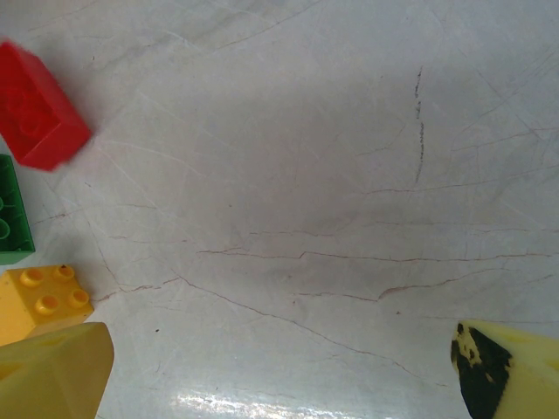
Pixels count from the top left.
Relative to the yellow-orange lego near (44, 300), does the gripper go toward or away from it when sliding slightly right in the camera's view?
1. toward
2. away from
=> 2
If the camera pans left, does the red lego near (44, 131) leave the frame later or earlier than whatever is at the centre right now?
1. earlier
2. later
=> 2
